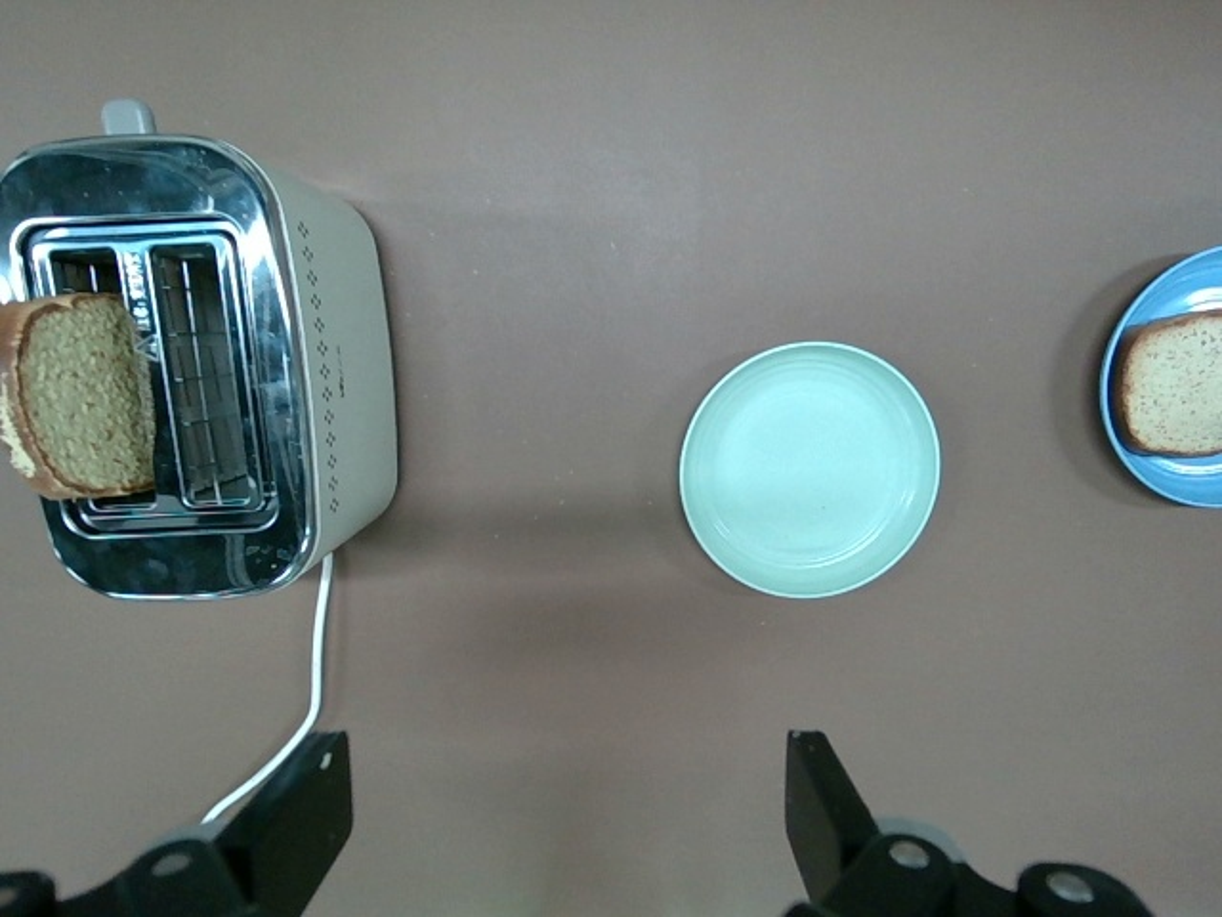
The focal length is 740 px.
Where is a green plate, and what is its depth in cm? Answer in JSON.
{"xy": [812, 459], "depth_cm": 57.8}
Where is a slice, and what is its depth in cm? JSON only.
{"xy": [73, 373], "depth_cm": 37.3}
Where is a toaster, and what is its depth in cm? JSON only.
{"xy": [243, 272], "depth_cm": 38.3}
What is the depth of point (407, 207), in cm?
55.3
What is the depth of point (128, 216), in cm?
37.5
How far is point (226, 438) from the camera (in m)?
0.417
